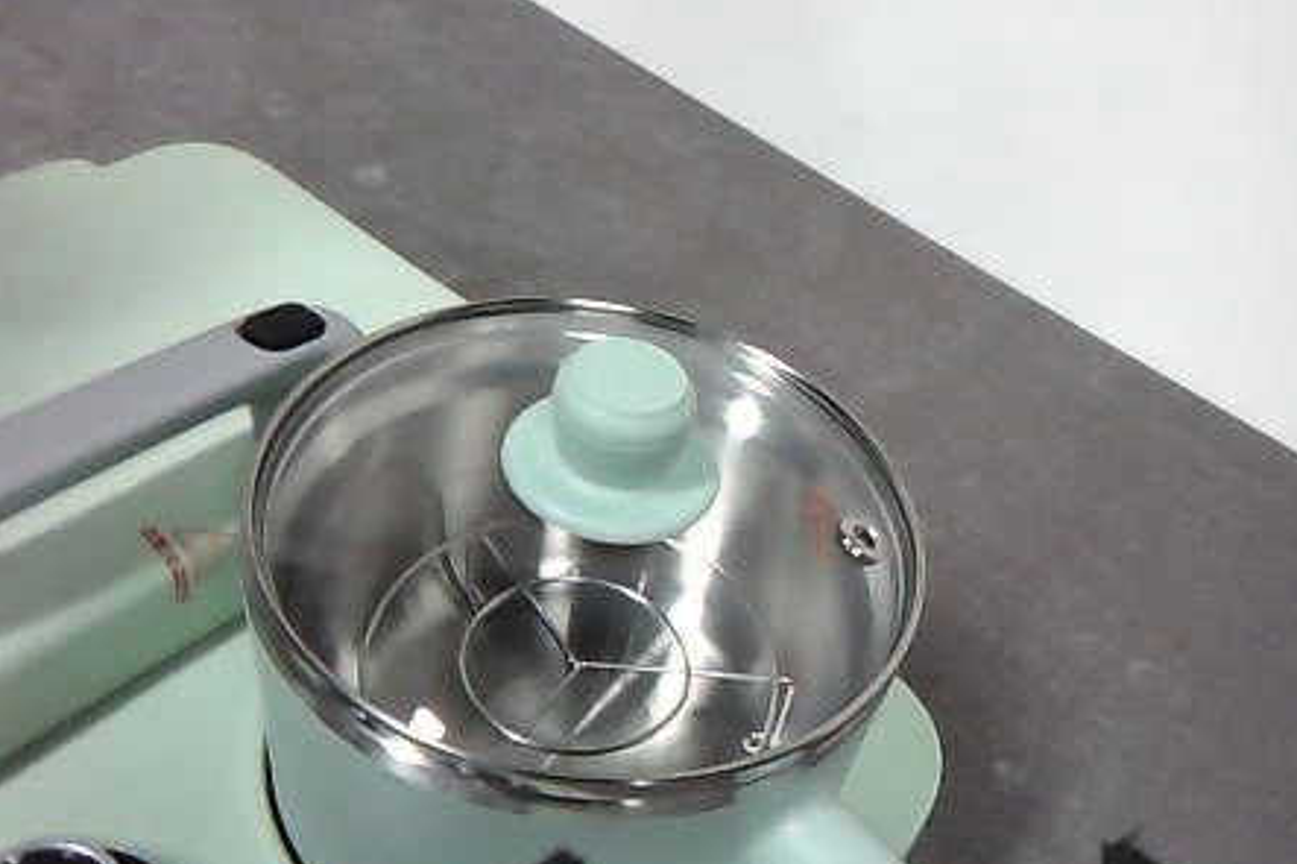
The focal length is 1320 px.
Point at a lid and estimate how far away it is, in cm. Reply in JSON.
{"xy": [554, 610], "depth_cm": 37.2}
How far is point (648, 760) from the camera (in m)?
0.35
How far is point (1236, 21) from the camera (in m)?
0.59
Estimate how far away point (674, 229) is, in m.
0.67
